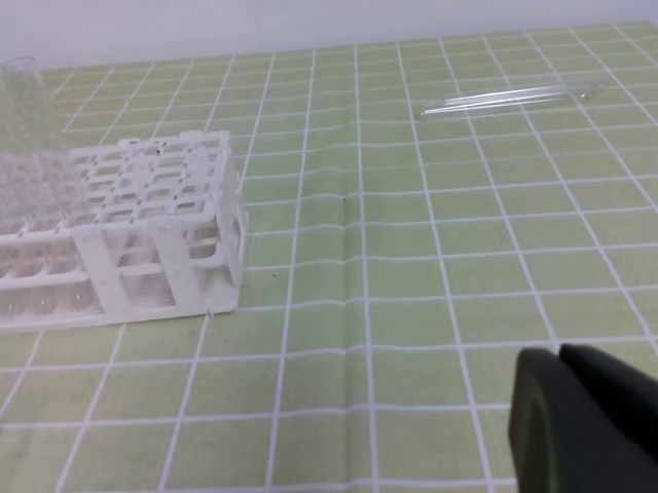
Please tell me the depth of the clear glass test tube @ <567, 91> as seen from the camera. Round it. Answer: Roughly 22 inches.
